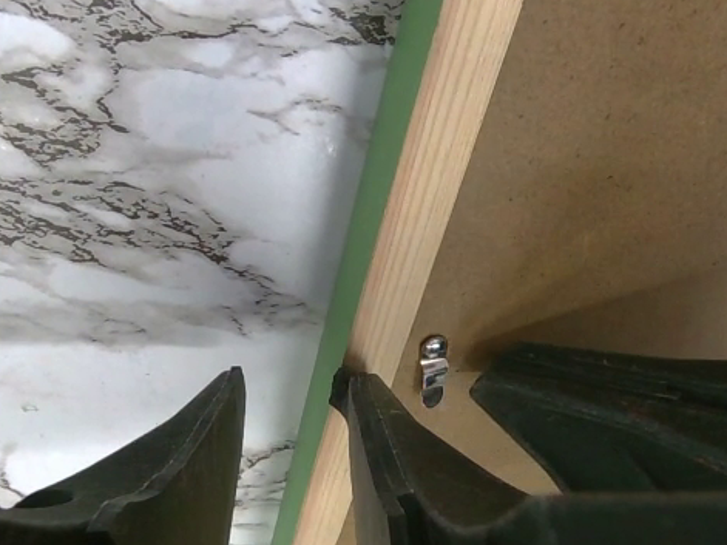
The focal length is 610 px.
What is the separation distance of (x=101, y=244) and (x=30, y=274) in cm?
1.8

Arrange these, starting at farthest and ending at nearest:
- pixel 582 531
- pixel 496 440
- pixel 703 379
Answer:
pixel 496 440
pixel 703 379
pixel 582 531

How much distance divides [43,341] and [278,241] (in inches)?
2.51

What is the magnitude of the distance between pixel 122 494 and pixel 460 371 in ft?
0.366

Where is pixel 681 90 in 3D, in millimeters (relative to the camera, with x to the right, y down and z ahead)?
(68, -39, 136)

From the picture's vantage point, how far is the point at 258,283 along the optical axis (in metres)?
0.151

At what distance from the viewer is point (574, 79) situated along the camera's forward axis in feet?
0.421

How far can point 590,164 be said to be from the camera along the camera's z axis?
0.461ft

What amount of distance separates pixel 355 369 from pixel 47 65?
93mm

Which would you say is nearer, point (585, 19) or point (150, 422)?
point (585, 19)

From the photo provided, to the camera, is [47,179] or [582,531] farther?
[47,179]

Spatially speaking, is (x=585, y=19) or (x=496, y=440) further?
(x=496, y=440)

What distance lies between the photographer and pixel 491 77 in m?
0.116

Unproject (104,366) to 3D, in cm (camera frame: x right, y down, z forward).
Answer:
(-6.8, 2.5, 15.3)

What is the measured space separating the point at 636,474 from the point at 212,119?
0.397ft

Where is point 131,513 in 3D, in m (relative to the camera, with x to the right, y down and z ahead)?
(-0.025, 0.026, 0.063)

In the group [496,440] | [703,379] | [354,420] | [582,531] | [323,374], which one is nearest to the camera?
[582,531]

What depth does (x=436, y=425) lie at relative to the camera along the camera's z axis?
180 mm

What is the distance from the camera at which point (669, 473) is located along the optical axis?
0.422 feet

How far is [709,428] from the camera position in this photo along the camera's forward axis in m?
0.123

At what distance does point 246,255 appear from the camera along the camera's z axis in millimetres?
145

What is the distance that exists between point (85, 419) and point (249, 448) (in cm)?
4.9

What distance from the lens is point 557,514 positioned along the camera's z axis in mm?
33
